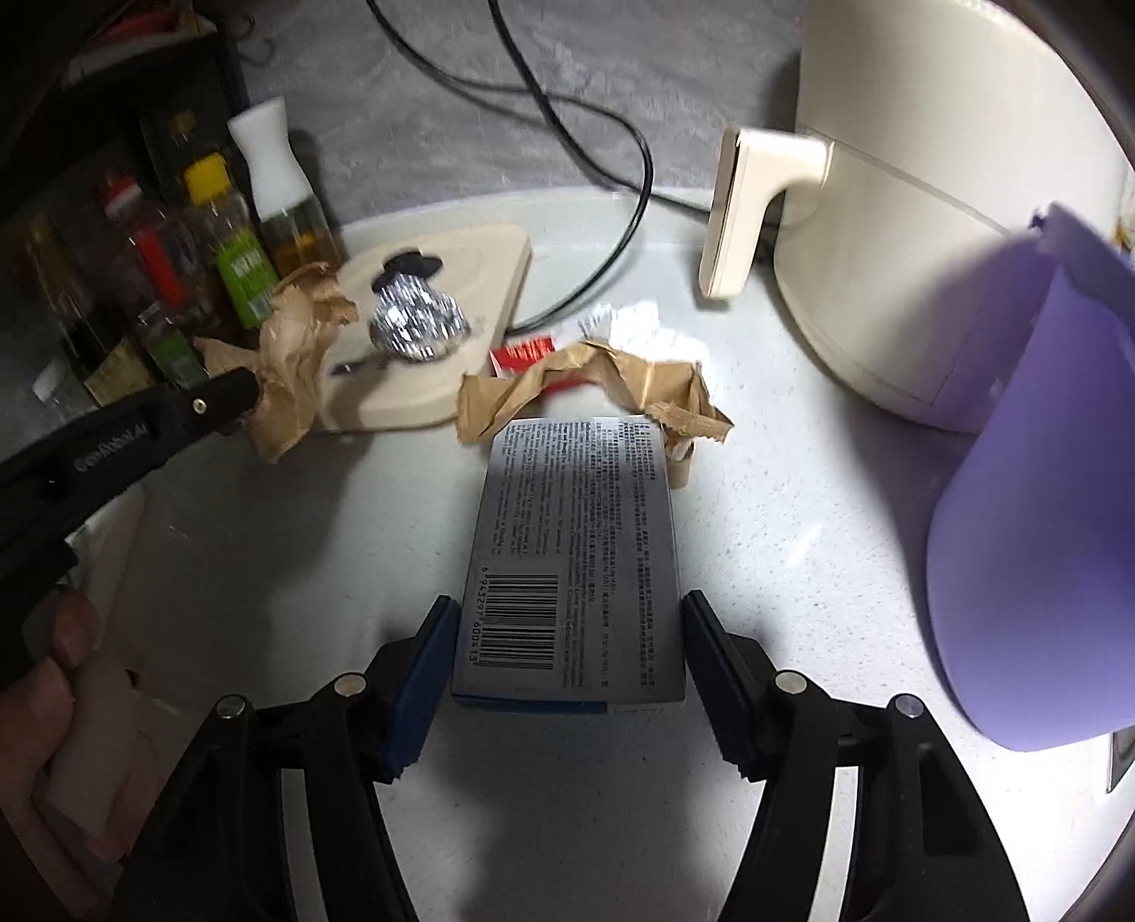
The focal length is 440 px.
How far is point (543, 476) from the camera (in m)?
0.15
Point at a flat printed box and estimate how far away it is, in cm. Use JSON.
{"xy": [574, 560], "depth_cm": 12.8}
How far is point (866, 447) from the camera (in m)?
0.20
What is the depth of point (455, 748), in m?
0.13
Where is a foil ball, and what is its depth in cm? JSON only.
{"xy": [418, 323], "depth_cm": 17.9}
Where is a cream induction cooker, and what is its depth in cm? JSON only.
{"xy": [482, 262], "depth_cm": 28.1}
